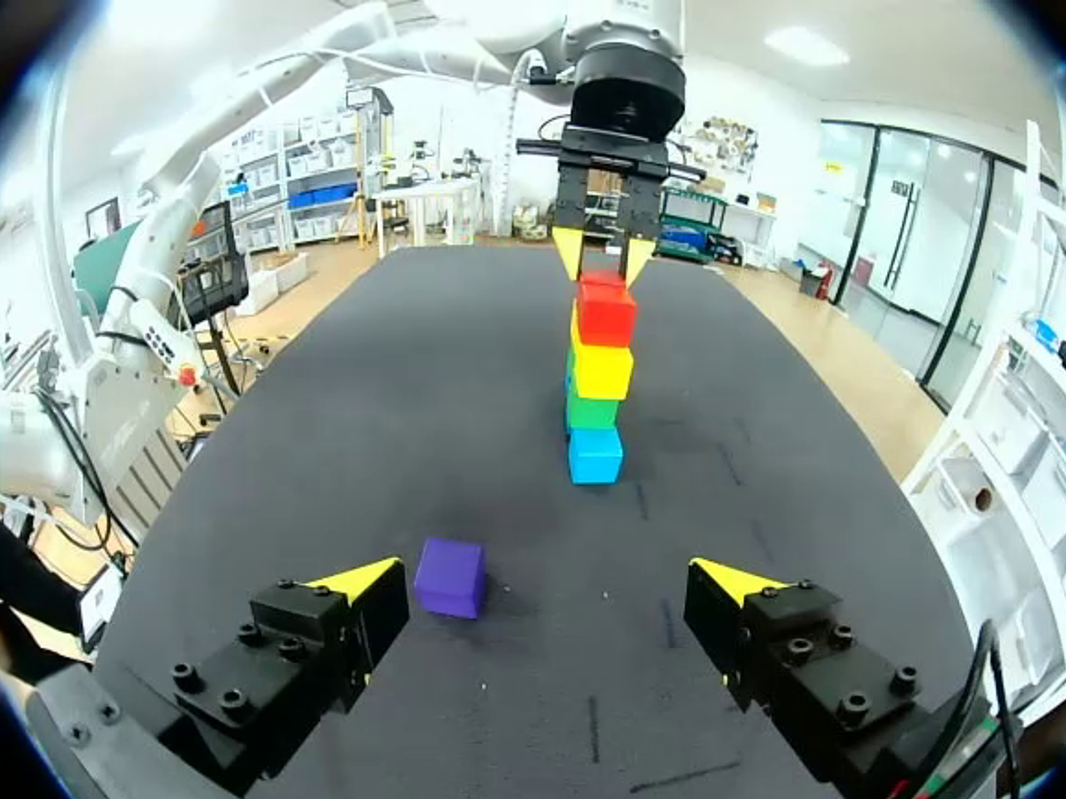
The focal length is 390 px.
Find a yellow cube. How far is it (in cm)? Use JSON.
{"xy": [604, 369], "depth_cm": 23.2}
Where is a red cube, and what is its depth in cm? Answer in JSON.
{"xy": [608, 312], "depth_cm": 22.1}
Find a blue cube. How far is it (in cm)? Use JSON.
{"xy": [595, 450], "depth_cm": 25.2}
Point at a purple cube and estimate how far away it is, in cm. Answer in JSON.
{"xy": [451, 580], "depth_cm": 17.2}
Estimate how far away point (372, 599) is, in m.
0.079
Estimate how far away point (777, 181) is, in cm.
364.6
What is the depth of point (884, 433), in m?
1.753
